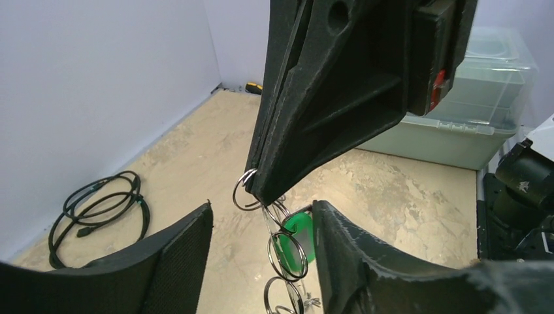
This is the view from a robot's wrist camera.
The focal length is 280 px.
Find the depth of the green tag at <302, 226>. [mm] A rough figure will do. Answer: 142 millimeters
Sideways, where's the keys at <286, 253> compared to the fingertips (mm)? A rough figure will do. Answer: 10 millimeters right
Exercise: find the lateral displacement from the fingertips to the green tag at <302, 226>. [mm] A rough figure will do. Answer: 18 millimeters right
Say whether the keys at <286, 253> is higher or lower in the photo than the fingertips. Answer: lower
